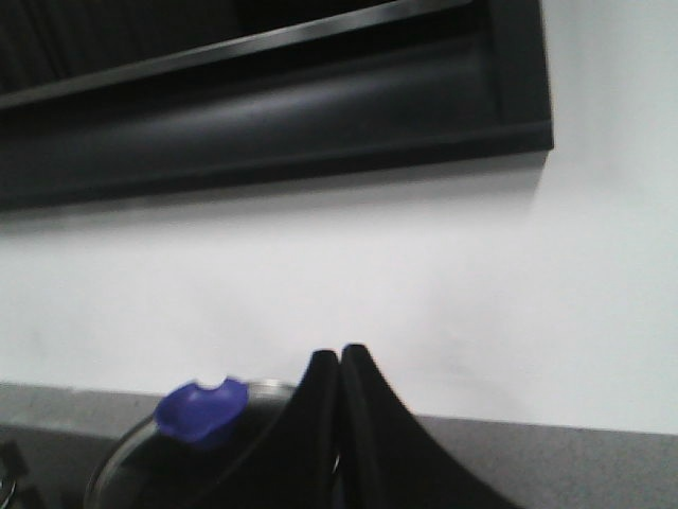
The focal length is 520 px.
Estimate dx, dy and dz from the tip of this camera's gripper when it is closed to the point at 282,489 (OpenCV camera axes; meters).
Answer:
(-0.008, -0.002, -0.054)

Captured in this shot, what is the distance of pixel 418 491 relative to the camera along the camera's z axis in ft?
0.206

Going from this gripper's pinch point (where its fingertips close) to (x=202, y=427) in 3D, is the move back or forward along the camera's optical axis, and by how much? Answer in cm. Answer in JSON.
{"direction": "forward", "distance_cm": 21.1}

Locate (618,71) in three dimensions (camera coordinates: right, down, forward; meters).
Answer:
(0.230, -0.144, 0.438)

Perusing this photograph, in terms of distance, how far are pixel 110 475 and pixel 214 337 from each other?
0.310 meters

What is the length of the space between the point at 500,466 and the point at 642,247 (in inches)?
9.61

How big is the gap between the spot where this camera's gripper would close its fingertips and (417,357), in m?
0.482

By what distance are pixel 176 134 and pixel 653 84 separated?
0.436m

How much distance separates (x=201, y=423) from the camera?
0.333 metres

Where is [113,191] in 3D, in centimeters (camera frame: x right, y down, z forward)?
(-24.4, -5.5, 55.6)

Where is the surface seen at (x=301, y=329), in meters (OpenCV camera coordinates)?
(-0.049, 0.102, 0.614)

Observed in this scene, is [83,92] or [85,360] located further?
[85,360]

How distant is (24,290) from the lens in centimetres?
72.3

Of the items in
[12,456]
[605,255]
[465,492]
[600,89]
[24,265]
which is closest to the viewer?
[465,492]

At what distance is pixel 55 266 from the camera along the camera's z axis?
69.3cm

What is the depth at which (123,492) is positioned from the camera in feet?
1.067

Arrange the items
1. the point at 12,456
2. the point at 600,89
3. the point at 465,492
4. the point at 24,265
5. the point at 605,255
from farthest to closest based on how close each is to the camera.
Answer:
the point at 24,265, the point at 12,456, the point at 605,255, the point at 600,89, the point at 465,492

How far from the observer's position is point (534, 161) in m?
0.484

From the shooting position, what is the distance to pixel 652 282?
48.7cm

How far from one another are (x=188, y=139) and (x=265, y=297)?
0.202 meters

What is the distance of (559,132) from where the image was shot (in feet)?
1.537

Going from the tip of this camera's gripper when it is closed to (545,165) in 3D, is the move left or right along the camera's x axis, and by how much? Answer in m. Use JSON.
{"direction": "right", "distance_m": 0.186}

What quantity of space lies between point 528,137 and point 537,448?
0.310 meters

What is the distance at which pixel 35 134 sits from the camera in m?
0.581

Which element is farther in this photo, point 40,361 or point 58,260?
point 40,361

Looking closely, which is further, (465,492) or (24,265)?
(24,265)

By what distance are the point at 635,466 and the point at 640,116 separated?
0.313m
